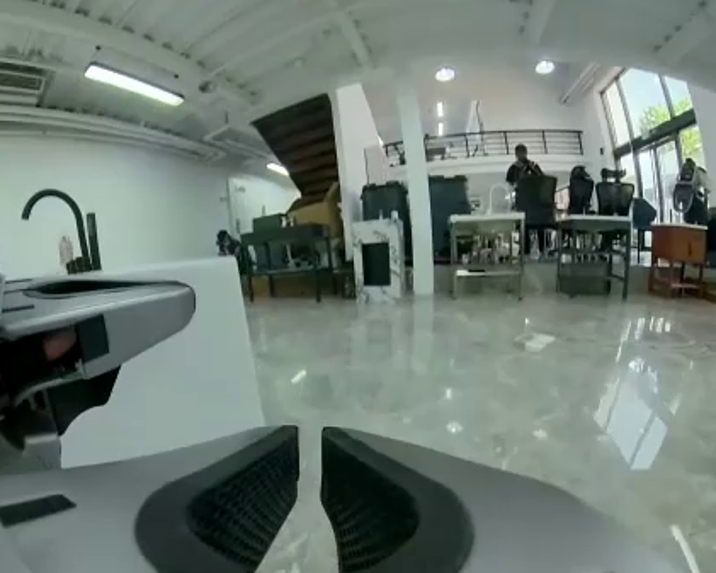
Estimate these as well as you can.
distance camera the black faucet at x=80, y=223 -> 53 cm
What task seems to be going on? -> No clear task is visible; the gripper is empty and faces a large room.
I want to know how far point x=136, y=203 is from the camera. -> 292 cm
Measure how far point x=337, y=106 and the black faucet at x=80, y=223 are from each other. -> 340 cm
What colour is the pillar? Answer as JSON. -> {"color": "white"}
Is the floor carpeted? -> No, the floor is smooth and shiny.
